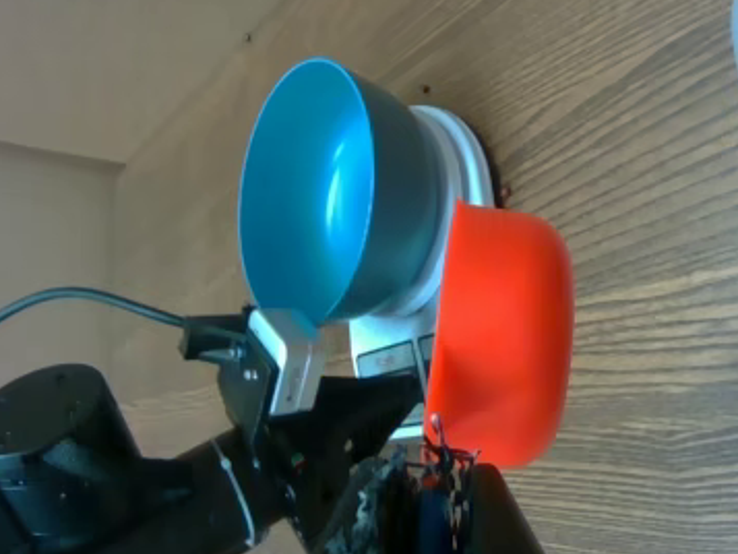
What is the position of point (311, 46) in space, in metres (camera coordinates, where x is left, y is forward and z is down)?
(0.052, 0.628, -0.215)

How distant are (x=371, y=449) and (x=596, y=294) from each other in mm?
156

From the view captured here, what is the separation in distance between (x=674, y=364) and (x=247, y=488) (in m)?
0.221

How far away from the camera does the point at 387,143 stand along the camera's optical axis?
35.7 cm

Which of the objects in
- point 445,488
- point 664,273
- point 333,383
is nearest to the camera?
point 445,488

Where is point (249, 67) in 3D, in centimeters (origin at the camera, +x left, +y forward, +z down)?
(12.8, 73.9, -22.8)

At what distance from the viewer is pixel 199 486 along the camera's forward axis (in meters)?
0.348

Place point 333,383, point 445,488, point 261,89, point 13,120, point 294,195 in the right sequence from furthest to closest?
point 13,120, point 261,89, point 294,195, point 333,383, point 445,488

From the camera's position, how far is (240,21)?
72.2 cm

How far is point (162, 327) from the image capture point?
905 millimetres

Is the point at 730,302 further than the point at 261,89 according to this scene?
No

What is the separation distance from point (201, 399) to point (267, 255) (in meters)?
0.362

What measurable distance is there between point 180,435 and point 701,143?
2.282 feet

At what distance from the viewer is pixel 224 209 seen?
765 mm

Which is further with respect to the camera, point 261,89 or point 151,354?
point 151,354

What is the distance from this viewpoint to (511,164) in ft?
1.334

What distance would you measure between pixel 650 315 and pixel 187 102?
0.715 meters

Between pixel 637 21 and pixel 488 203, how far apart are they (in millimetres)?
131

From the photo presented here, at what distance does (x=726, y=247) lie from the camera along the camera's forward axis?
0.291 meters

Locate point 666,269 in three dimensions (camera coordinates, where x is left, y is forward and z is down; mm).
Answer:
(-147, 316, -3)

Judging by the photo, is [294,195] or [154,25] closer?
[294,195]

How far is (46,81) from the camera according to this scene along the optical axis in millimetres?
831

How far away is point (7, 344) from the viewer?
1015mm
